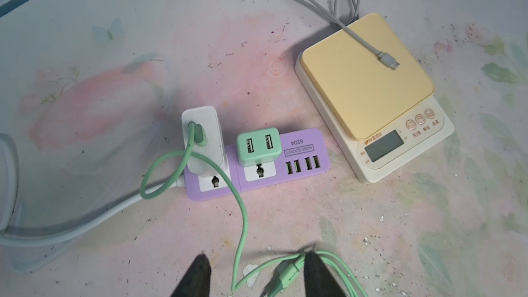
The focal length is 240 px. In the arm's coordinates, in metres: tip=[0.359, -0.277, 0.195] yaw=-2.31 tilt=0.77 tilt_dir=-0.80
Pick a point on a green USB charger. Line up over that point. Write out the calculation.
Green USB charger: at (257, 145)
Going straight down, the gripper lands at: (247, 221)
Offset right in the image ≈ 0.007 m
Offset up in the image ≈ 0.065 m
Image right, in the arm's axes = (cos(yaw), sin(yaw)) = (cos(-2.31), sin(-2.31)) = (-0.674, -0.739)
Image up, in the arm's axes = (-sin(yaw), cos(yaw)) = (0.739, -0.674)
Move = offset right · image right + offset up · image up = 0.007 · (-0.674, -0.739) + 0.065 · (0.739, -0.674) = (0.043, -0.049) m
New position = tip + move = (0.359, -0.277) + (0.043, -0.049) = (0.402, -0.326) m
Distance to move = √(0.043² + (-0.049)²) = 0.065 m
Already lined up (within 0.02 m)? 0.065 ≥ 0.02, so no
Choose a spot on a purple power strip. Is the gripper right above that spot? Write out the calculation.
Purple power strip: at (304, 145)
Going straight down, the gripper lands at: (247, 221)
Offset right in the image ≈ 0.062 m
Offset up in the image ≈ 0.074 m
Image right, in the arm's axes = (cos(yaw), sin(yaw)) = (cos(-2.31), sin(-2.31)) = (-0.674, -0.739)
Image up, in the arm's axes = (-sin(yaw), cos(yaw)) = (0.739, -0.674)
Move = offset right · image right + offset up · image up = 0.062 · (-0.674, -0.739) + 0.074 · (0.739, -0.674) = (0.013, -0.096) m
New position = tip + move = (0.359, -0.277) + (0.013, -0.096) = (0.372, -0.373) m
Distance to move = √(0.013² + (-0.096)²) = 0.097 m
Lined up (within 0.02 m)? 0.097 ≥ 0.02, so no
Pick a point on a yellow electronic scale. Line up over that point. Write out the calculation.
Yellow electronic scale: at (386, 119)
Going straight down, the gripper lands at: (247, 221)
Offset right in the image ≈ 0.160 m
Offset up in the image ≈ 0.104 m
Image right, in the arm's axes = (cos(yaw), sin(yaw)) = (cos(-2.31), sin(-2.31)) = (-0.674, -0.739)
Image up, in the arm's axes = (-sin(yaw), cos(yaw)) = (0.739, -0.674)
Move = offset right · image right + offset up · image up = 0.160 · (-0.674, -0.739) + 0.104 · (0.739, -0.674) = (-0.031, -0.188) m
New position = tip + move = (0.359, -0.277) + (-0.031, -0.188) = (0.328, -0.465) m
Distance to move = √((-0.031)² + (-0.188)²) = 0.191 m
Already lined up (within 0.02 m)? 0.191 ≥ 0.02, so no
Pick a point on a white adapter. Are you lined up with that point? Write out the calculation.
White adapter: at (204, 114)
Going straight down, the gripper lands at: (247, 221)
Offset right in the image ≈ -0.041 m
Offset up in the image ≈ 0.088 m
Image right, in the arm's axes = (cos(yaw), sin(yaw)) = (cos(-2.31), sin(-2.31)) = (-0.674, -0.739)
Image up, in the arm's axes = (-sin(yaw), cos(yaw)) = (0.739, -0.674)
Move = offset right · image right + offset up · image up = -0.041 · (-0.674, -0.739) + 0.088 · (0.739, -0.674) = (0.093, -0.029) m
New position = tip + move = (0.359, -0.277) + (0.093, -0.029) = (0.452, -0.306) m
Distance to move = √(0.093² + (-0.029)²) = 0.097 m
Lined up (within 0.02 m)? 0.097 ≥ 0.02, so no
